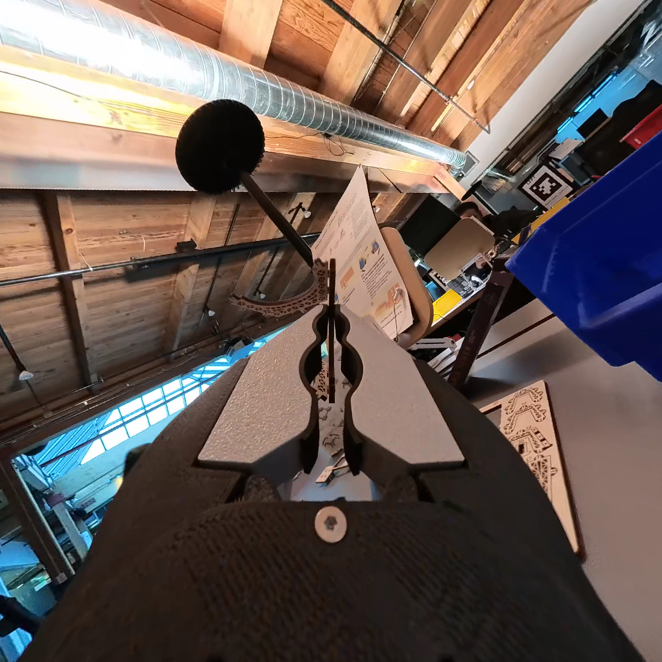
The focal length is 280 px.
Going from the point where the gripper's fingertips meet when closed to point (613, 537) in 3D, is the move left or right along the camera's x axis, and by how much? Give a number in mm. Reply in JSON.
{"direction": "right", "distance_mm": 109}

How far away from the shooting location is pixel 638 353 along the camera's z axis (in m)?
0.140

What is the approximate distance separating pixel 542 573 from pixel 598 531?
4.27 inches

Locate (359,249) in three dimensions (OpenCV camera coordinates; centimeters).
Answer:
(6.2, -17.8, 60.5)

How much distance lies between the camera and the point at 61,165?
4.868ft

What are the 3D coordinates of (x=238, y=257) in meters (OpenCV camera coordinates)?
(-1.552, -1.228, 4.655)

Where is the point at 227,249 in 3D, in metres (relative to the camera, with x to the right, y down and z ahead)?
(-1.348, -1.057, 3.601)

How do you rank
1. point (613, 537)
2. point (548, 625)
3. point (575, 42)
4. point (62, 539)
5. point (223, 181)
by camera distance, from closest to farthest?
point (548, 625)
point (613, 537)
point (223, 181)
point (575, 42)
point (62, 539)

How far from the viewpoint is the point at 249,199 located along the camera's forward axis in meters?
3.753

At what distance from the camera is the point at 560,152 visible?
9.815 feet

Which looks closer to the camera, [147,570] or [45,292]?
[147,570]

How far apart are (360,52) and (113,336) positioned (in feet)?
15.702

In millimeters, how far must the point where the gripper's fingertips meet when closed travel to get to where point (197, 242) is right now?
3811

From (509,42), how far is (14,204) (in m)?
7.036

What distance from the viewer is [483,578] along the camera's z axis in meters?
0.043

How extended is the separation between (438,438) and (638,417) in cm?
15.4

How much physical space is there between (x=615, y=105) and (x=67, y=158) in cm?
779.8

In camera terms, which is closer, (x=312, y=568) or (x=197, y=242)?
(x=312, y=568)

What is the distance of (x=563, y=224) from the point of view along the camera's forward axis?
34.5cm

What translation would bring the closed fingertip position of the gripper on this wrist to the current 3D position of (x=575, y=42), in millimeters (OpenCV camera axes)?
(4034, -4735, 4421)

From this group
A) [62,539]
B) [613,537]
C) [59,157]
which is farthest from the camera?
[62,539]

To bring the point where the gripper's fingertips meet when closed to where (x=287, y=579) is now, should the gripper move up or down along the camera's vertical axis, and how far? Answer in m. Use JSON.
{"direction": "down", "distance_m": 0.053}

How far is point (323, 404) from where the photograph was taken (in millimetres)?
552

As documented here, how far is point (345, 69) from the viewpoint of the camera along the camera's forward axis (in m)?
2.850

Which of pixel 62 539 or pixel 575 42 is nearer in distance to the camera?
pixel 575 42

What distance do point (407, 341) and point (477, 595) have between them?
451 millimetres

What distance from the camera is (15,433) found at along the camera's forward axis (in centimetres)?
400.7
